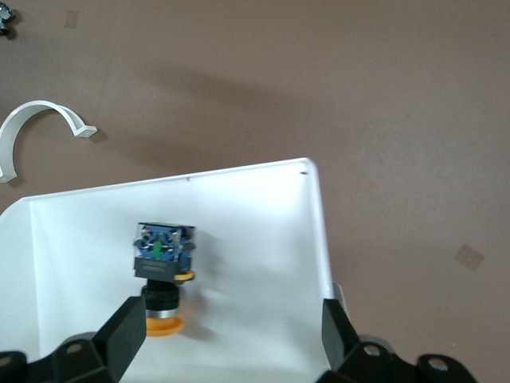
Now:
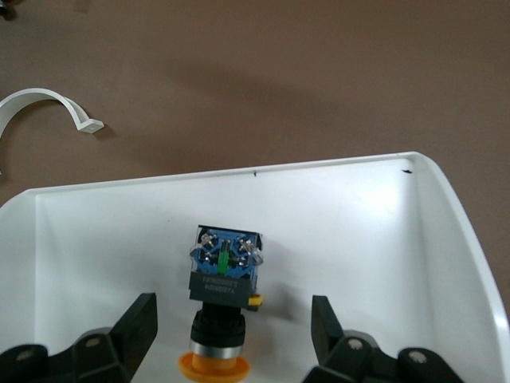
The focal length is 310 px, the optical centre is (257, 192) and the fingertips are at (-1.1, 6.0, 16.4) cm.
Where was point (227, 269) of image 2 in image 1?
[160, 254]
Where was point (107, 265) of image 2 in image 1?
[86, 254]
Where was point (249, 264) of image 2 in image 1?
[175, 250]
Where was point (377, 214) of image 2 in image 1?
[278, 208]
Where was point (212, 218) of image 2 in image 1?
[158, 214]
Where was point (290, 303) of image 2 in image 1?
[217, 277]
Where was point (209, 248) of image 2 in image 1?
[147, 239]
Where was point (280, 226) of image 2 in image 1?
[207, 219]
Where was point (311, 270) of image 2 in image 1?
[231, 252]
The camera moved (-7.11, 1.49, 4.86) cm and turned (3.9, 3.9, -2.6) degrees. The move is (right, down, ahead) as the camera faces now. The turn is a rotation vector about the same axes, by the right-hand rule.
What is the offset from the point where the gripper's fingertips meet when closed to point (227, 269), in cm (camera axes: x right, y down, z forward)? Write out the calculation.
Same point in image 1: (160, 254)
Lens distortion: small
Corrected for the turn = (160, 254) rotated by (-3.9, -3.9, 2.6) degrees = (131, 273)
Shift in x = 131 - 227 = -96 px
Pixels from centre = 131 - 257 = -126 px
Depth = (focal length * move right - pixels from centre * move ahead) / shift = (310 * (-7.11) - (-126) * 4.86) / (-96) = (-2204.1 - (-612.36)) / (-96) = -1591.74 / (-96) = 16.6 cm
Right of the camera = (x - centre x) * depth / focal length = (227 - 257) * 16.6 / 310 = -1.6 cm
Down from the camera = (y - centre y) * depth / focal length = (269 - 192) * 16.6 / 310 = 4.1 cm
Offset = (right, down, depth) - fingertips = (-1.6, 4.1, 16.6) - (-1.1, 6.0, 16.4) = (-0.5, -1.9, 0.2) cm
Between the fingers? maybe
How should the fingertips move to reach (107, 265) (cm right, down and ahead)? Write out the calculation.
Same point in image 1: (86, 254)
Lens distortion: small
Corrected for the turn = (86, 254) rotated by (-3.9, -3.9, 2.6) degrees = (51, 271)
Shift in x = 51 - 107 = -56 px
Pixels from centre = 51 - 257 = -206 px
Depth = (focal length * move right - pixels from centre * move ahead) / shift = (310 * (-7.11) - (-206) * 4.86) / (-56) = (-2204.1 - (-1001.16)) / (-56) = -1202.94 / (-56) = 21.5 cm
Right of the camera = (x - centre x) * depth / focal length = (107 - 257) * 21.5 / 310 = -10.4 cm
Down from the camera = (y - centre y) * depth / focal length = (265 - 192) * 21.5 / 310 = 5.1 cm
Offset = (right, down, depth) - fingertips = (-10.4, 5.1, 21.5) - (-1.1, 6.0, 16.4) = (-9.3, -0.9, 5.1) cm
Between the fingers? no
